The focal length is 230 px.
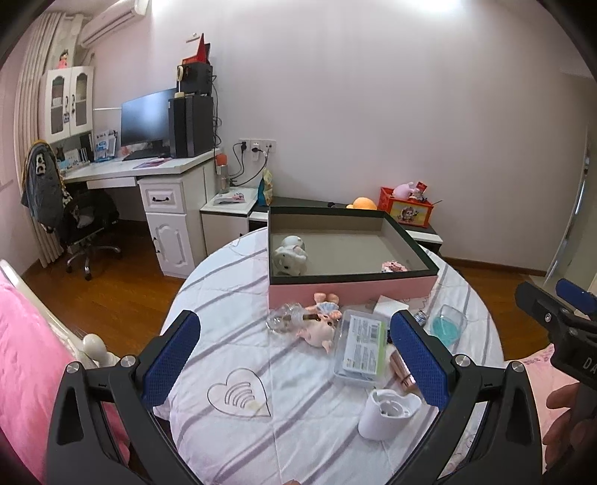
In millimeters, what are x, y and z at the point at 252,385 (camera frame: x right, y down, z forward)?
(-45, 153, 217)

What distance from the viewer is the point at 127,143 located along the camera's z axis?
1270mm

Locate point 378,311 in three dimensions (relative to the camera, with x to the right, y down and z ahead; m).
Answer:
(0.123, 0.095, 0.306)

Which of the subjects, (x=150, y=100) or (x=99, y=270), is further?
(x=99, y=270)

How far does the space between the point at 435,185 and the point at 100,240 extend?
2.73 metres

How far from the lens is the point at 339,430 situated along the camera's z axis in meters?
0.17

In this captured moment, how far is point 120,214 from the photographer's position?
1.79 metres

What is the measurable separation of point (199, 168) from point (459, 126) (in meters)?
1.74

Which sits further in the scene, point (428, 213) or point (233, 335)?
point (428, 213)

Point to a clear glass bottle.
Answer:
(284, 321)

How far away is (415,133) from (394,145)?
183 millimetres

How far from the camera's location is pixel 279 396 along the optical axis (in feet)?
0.68

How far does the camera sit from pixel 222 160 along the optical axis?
1.36 m

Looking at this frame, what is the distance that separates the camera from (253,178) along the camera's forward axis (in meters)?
1.51

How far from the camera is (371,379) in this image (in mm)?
206

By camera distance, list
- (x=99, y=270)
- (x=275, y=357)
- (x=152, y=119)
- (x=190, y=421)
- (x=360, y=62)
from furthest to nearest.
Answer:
(x=99, y=270) > (x=152, y=119) > (x=360, y=62) > (x=275, y=357) > (x=190, y=421)

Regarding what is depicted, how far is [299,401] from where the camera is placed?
0.20m

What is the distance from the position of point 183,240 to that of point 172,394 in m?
1.13
